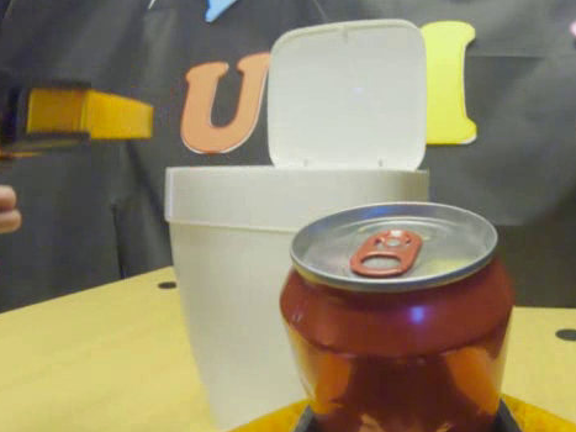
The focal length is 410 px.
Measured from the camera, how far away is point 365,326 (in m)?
0.079

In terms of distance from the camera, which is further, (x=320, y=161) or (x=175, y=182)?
(x=320, y=161)

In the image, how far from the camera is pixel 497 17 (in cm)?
64.4

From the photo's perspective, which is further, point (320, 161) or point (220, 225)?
point (320, 161)

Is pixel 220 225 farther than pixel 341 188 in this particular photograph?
Yes

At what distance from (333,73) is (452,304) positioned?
0.417m

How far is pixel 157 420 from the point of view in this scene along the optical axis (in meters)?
0.400

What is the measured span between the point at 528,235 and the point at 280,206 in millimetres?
578

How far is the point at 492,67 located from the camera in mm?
658

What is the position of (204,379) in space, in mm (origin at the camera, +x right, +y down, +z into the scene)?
(-94, 177, 357)

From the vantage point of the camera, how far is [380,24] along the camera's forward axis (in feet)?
1.311

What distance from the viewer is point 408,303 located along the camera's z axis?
7.7 centimetres

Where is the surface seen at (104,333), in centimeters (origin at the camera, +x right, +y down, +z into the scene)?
(-36.7, 23.5, 65.9)

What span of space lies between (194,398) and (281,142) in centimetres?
38.2

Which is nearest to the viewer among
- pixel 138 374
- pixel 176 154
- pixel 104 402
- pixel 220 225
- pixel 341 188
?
pixel 341 188

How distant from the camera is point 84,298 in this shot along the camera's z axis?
0.868m

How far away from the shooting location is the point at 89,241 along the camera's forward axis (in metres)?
1.205

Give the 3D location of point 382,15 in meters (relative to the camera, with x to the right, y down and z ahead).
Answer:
(0.182, -0.531, 0.791)

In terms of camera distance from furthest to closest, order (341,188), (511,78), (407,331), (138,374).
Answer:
(511,78) > (138,374) > (341,188) > (407,331)

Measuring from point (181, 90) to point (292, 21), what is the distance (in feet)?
1.350

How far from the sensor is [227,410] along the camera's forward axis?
1.156ft

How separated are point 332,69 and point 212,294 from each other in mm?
309

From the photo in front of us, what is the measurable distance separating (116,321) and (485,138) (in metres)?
0.835
